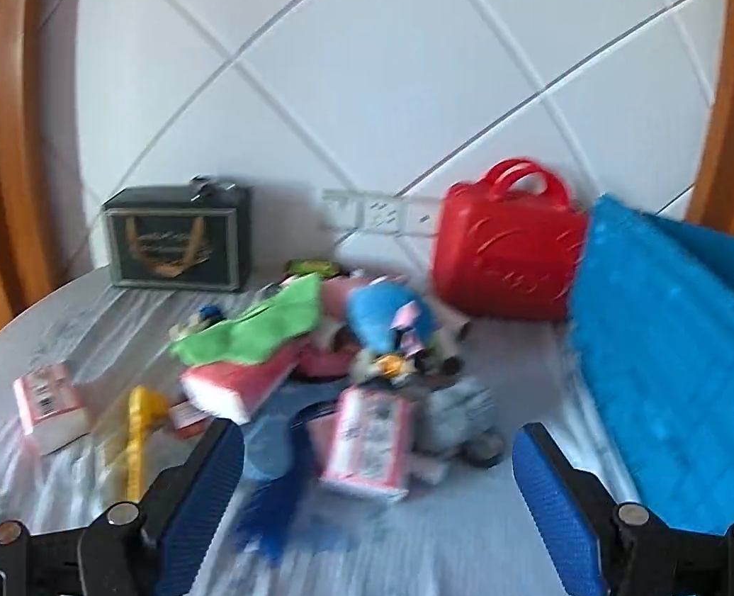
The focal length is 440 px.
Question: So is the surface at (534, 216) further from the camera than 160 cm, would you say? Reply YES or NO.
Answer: NO

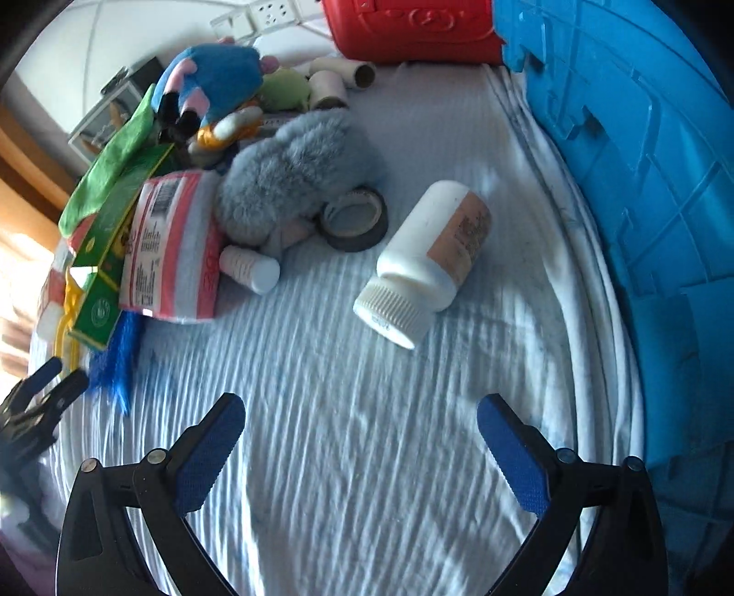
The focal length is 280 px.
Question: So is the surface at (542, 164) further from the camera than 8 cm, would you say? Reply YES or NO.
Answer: YES

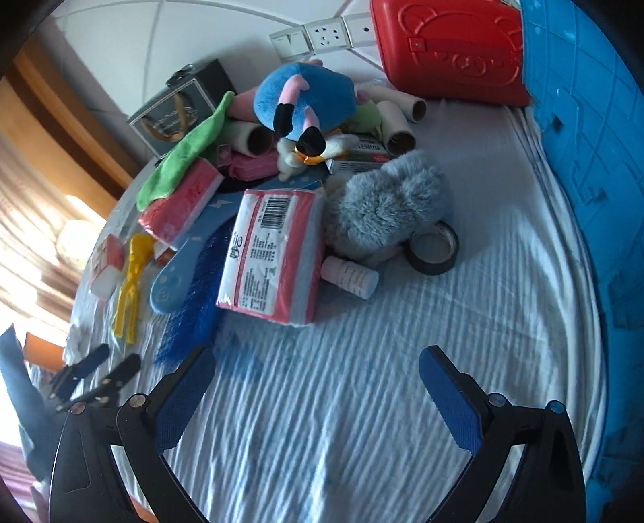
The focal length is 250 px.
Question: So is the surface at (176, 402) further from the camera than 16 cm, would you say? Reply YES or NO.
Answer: NO

